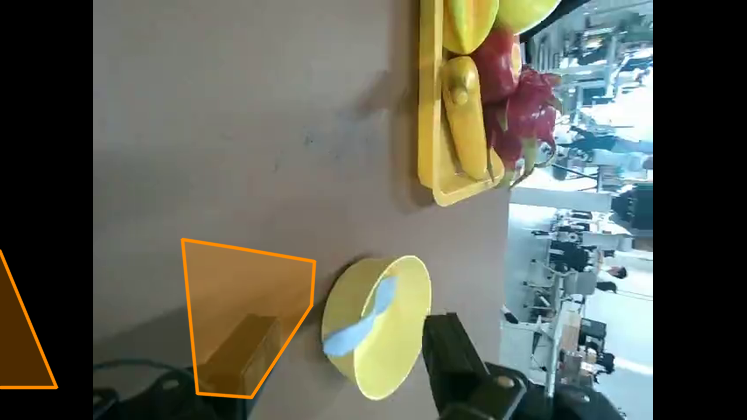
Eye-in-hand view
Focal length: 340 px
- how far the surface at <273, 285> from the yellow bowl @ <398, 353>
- As the crow flies, the surface at <273, 285> to the yellow bowl @ <398, 353> is 0.151 m.
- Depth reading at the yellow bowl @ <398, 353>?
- The yellow bowl @ <398, 353> appears at a camera distance of 0.316 m.
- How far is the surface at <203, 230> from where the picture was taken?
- The camera sees the surface at <203, 230> at a depth of 0.185 m.
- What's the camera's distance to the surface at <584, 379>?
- The camera sees the surface at <584, 379> at a depth of 2.306 m.
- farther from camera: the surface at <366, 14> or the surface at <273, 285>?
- Of the surface at <366, 14> and the surface at <273, 285>, the one sitting further away is the surface at <366, 14>.
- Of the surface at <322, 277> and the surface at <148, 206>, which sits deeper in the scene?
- Of the surface at <322, 277> and the surface at <148, 206>, the camera is farther from the surface at <322, 277>.
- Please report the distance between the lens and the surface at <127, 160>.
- The distance between the lens and the surface at <127, 160> is 0.152 m.
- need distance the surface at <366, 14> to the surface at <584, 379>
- In the real scene, the surface at <366, 14> and the surface at <584, 379> are separated by 2.812 m, point to point.
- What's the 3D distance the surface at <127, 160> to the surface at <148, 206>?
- As the crow flies, the surface at <127, 160> to the surface at <148, 206> is 0.023 m.
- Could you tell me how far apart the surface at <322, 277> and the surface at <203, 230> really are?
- The surface at <203, 230> lies at a distance from the surface at <322, 277> of about 0.106 m.
